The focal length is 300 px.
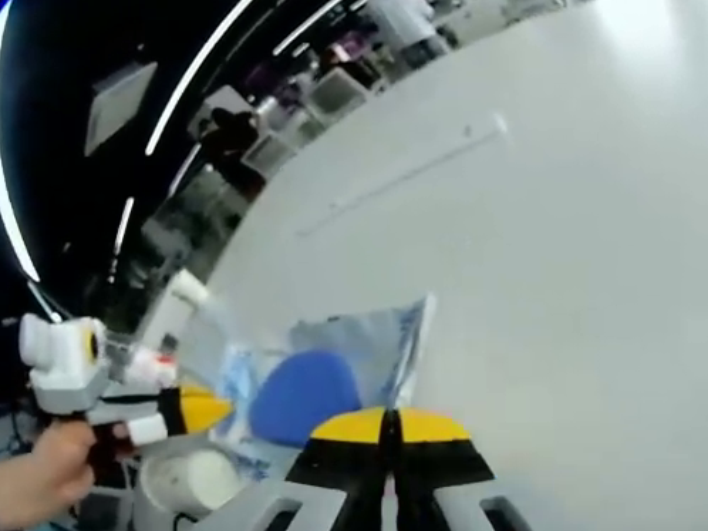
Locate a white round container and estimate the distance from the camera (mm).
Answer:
(202, 477), 168 mm

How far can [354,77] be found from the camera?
2055 mm

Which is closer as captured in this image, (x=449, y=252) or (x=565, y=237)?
(x=565, y=237)

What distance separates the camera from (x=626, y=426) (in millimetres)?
67

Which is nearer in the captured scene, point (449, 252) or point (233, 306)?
point (449, 252)

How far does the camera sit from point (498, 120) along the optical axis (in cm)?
26.6

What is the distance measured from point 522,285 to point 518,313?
1.8 centimetres

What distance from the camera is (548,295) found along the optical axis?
13.0 centimetres

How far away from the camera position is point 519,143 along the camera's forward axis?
21.9 cm

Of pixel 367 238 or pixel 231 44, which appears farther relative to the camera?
pixel 231 44

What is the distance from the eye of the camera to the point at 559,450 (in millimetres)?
82

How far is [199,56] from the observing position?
9.901 feet

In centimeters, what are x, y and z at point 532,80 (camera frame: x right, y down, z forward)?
(21.4, -23.6, 27.4)

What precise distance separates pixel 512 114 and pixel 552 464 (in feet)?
1.02

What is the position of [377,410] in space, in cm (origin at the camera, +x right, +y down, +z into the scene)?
(0.8, 5.6, 10.7)

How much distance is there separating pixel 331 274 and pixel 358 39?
10.698 ft

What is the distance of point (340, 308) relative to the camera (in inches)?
9.80

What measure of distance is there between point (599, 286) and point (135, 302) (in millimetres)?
5229

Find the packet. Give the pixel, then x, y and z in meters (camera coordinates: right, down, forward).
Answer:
[376, 339], at (0.013, 0.045, 0.179)
